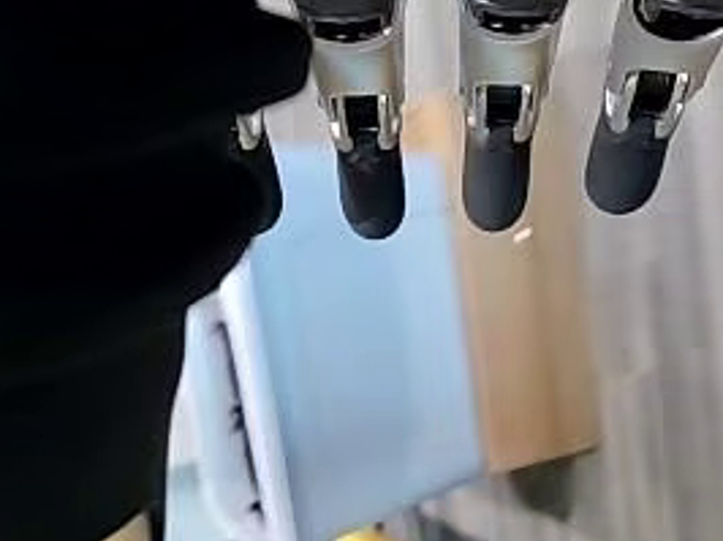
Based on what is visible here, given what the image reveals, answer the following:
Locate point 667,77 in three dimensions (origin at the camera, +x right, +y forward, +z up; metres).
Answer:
(0.050, 0.140, 0.032)

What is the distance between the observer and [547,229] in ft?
3.04

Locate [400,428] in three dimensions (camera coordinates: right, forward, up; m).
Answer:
(0.042, 0.882, -0.165)

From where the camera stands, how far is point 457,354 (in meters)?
0.90

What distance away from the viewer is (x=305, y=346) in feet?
2.70

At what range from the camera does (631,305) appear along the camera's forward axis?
0.88 metres

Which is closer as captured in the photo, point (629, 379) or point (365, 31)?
point (365, 31)

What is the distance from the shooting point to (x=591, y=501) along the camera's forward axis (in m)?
1.01

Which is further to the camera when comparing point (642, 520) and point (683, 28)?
point (642, 520)

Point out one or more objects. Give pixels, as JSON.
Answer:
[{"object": "plastic box", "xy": [346, 373]}]

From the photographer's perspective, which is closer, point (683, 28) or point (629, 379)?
point (683, 28)

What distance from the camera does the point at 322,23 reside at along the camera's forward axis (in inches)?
5.48

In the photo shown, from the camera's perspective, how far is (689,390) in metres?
0.82

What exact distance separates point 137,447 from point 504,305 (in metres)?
0.87

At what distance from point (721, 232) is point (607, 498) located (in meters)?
0.38

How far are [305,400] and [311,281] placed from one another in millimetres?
116

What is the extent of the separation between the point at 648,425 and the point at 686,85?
0.81 meters

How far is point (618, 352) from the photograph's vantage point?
917 mm
